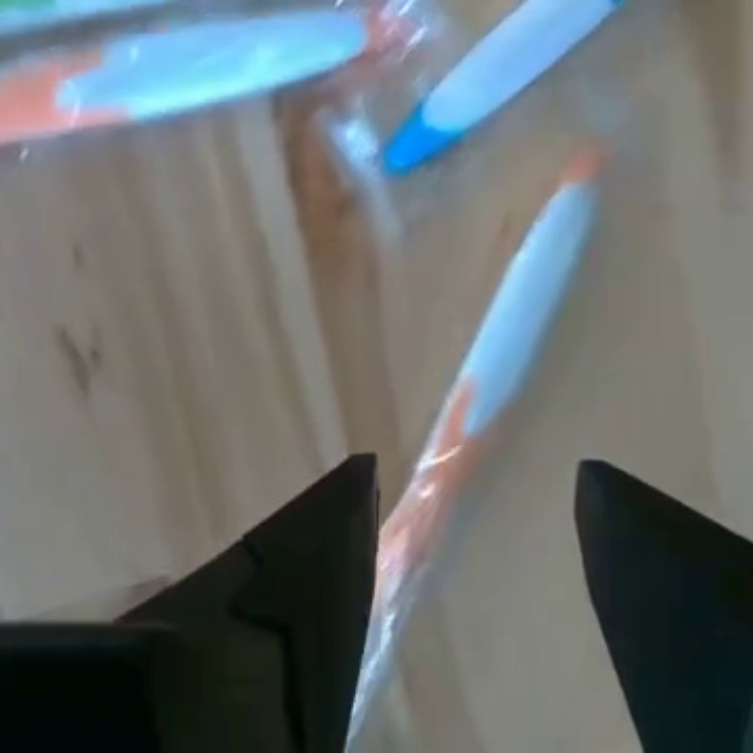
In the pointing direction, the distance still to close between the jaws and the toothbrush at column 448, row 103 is 6 centimeters.
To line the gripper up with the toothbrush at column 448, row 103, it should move 0 centimeters left and 6 centimeters up.
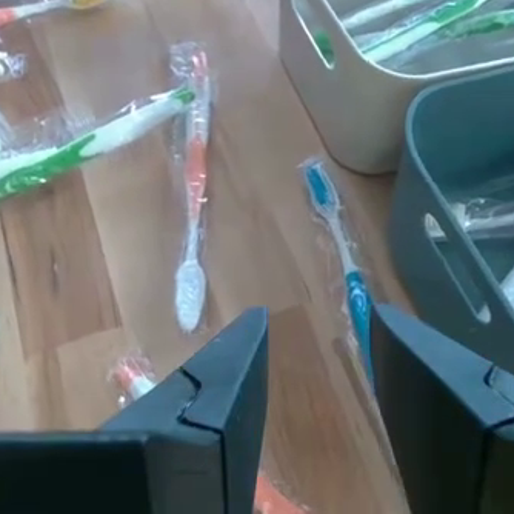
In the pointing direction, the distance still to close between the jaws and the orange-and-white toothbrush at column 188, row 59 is 24 centimeters.
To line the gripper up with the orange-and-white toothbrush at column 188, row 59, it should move 7 centimeters left and 5 centimeters up.
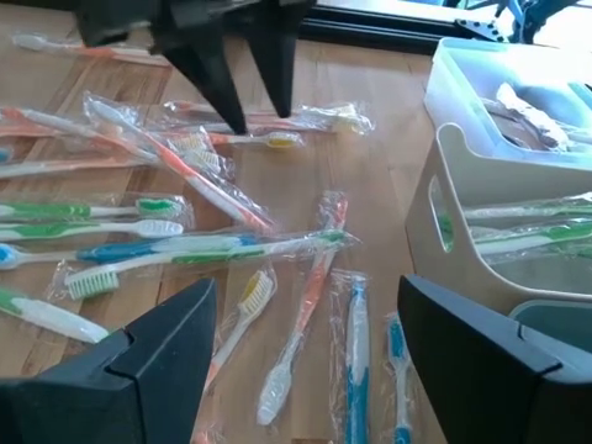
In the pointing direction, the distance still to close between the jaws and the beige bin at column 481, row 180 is 20 centimeters.
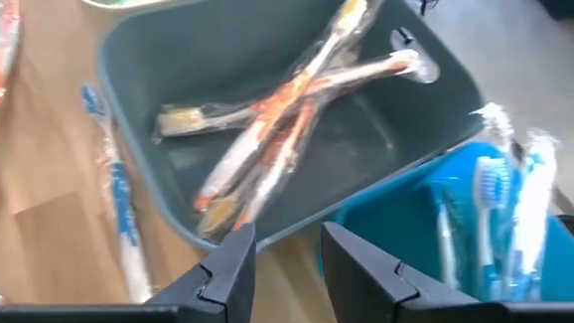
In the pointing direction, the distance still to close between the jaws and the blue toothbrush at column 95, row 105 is 13 centimeters.
